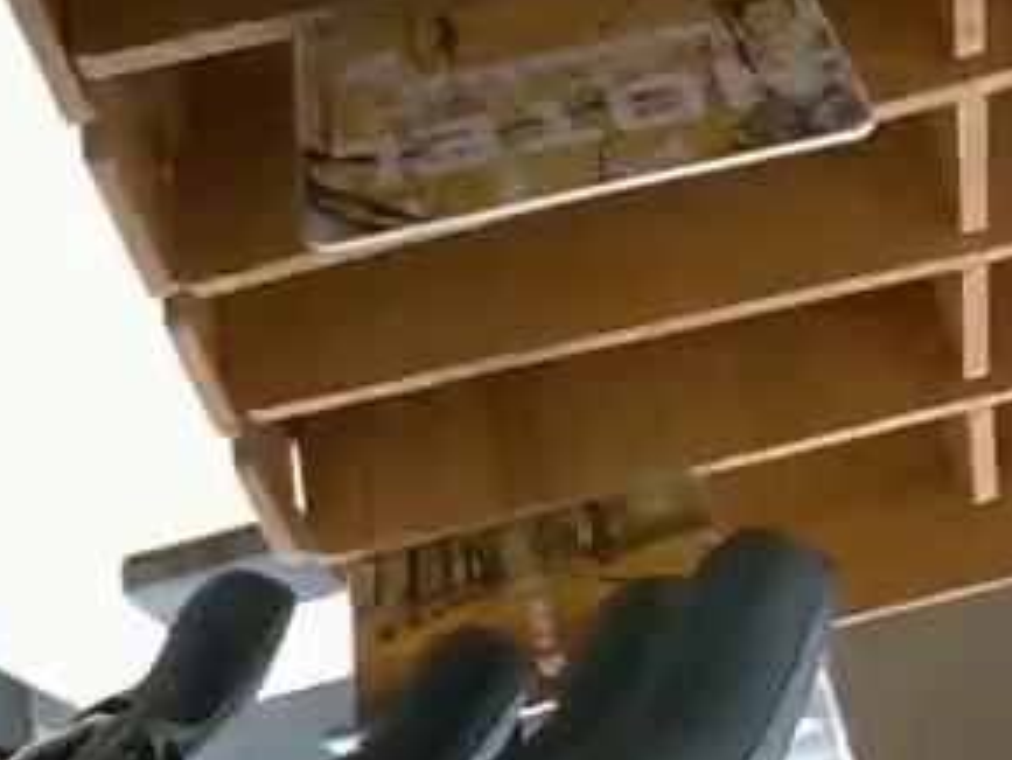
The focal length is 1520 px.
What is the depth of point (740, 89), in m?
0.144
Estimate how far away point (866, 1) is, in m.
0.184
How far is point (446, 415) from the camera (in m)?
0.227
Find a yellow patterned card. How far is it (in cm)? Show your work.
Location: (604, 75)
Endpoints: (304, 138), (832, 30)
Span in pixels = sqrt((832 - 304)^2 + (138 - 30)^2) = 539 px
Physical span ≈ 5.3 cm
Distance from the camera = focal length * physical span / span in pixels = 1520 * 5.3 / 539 = 14.9 cm
